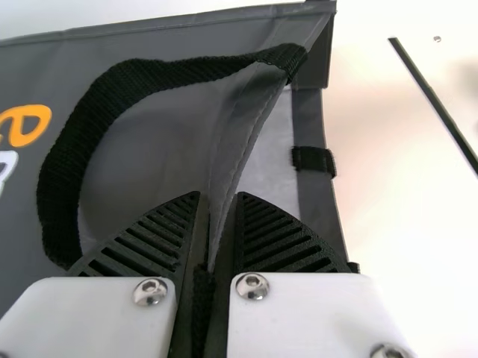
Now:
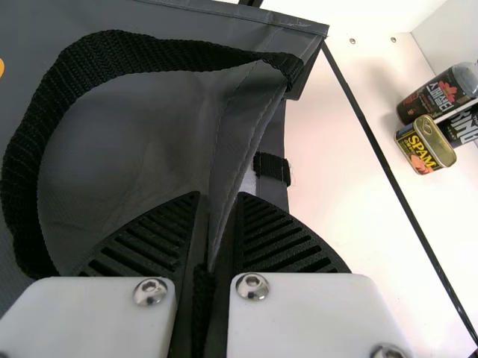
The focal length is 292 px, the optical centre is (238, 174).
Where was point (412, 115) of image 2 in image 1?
out of view
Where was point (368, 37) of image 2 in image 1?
[459, 31]
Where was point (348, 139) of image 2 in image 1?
[433, 151]
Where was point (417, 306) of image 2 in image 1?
out of view
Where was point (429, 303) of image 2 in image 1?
out of view
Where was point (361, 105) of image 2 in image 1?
[449, 111]
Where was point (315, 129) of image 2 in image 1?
[390, 142]
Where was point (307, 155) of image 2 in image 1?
[380, 171]
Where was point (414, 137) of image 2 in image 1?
out of view
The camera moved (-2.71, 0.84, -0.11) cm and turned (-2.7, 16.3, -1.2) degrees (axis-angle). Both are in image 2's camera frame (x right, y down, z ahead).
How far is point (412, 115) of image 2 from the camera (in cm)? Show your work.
Same point in image 1: out of view, so can't triangulate
Depth ≈ 53.8 cm
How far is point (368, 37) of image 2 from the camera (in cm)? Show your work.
Same point in image 1: (459, 31)
Lens distortion: small
Without the rotation = (459, 31) rotated by (2.7, -16.3, 1.2) degrees = (355, 40)
Shift in x = 355 - 368 = -13 px
Pixels from centre = 355 - 238 = 117 px
Depth = (focal length × move right - pixels from centre × move ahead) / shift = (292 × (-2.71) - 117 × (-0.11)) / (-13) = (-791.32 - (-12.87)) / (-13) = -778.45 / (-13) = 59.9 cm
